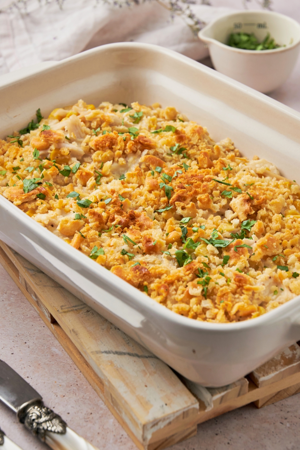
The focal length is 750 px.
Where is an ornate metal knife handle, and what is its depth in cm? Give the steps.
Position in the image: (40, 419)
Endpoints: (19, 408), (65, 432)
Size in pixels = √((65 − 19)² + (432 − 408)²) = 52 px
True size ≈ 3.2 cm
Depth = focal length × true size / size in pixels = 750 × 3.2 / 52 = 46.2 cm
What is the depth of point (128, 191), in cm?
53.7
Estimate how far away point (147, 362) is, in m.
0.470
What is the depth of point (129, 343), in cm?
48.2
